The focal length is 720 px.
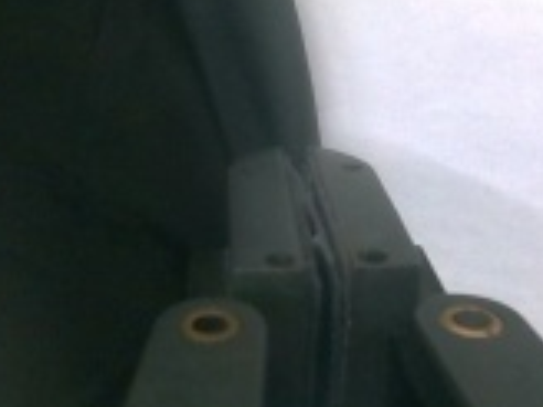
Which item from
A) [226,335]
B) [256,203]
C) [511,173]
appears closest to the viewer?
[226,335]

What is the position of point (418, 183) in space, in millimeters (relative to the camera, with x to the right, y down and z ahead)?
(27, -4, 133)

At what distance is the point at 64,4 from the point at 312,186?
8.9cm

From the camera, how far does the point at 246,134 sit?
14.0 centimetres

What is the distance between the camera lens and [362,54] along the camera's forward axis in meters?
0.139

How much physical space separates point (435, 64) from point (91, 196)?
0.075 m

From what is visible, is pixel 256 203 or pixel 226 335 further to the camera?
pixel 256 203

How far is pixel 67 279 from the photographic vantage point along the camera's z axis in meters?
0.147

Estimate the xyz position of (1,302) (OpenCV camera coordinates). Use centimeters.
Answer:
(-5.5, 2.0, 14.5)

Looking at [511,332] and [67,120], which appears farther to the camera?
[67,120]

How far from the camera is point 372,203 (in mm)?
89

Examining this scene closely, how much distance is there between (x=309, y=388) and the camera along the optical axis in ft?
0.277

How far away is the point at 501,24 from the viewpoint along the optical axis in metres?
0.130

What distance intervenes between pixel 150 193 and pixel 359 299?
0.079 meters

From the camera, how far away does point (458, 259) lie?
0.422 feet

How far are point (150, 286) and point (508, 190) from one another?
70 mm

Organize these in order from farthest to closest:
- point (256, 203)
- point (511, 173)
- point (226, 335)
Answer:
point (511, 173) → point (256, 203) → point (226, 335)

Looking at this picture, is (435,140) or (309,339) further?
(435,140)

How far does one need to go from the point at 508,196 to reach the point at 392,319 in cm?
5.6

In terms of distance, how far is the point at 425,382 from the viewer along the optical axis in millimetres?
70

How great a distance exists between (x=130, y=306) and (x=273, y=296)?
0.243ft

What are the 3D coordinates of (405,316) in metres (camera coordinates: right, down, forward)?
(0.014, 0.012, 0.079)

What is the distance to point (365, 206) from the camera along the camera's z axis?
0.290 feet
